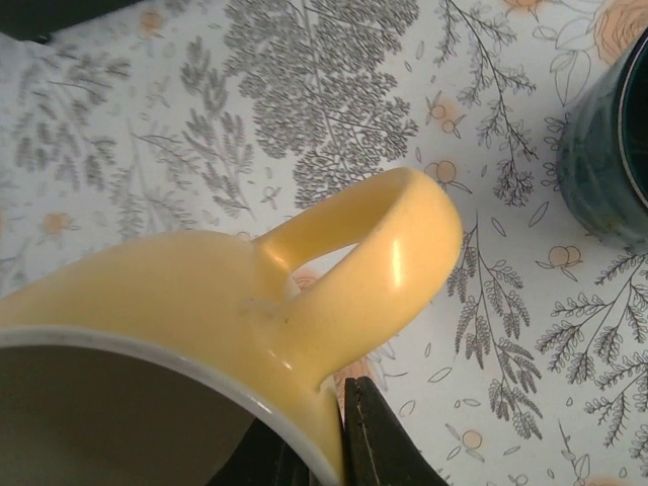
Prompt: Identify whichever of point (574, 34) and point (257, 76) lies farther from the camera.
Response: point (257, 76)

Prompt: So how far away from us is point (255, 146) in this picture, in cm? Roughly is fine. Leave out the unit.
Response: 24

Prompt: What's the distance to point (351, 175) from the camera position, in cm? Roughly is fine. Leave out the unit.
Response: 23

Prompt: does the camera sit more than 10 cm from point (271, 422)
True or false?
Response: false

